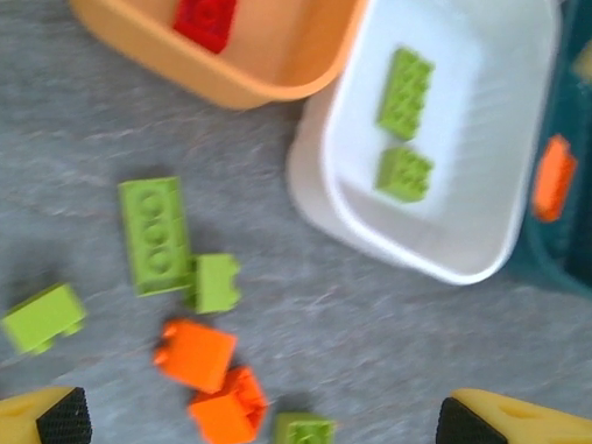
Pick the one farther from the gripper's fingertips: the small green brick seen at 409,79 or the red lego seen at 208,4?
The small green brick.
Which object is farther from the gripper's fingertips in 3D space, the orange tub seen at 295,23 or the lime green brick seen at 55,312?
The orange tub.
